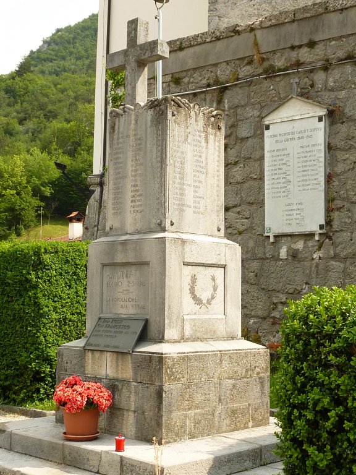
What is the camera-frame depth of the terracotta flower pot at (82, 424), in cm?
514.8
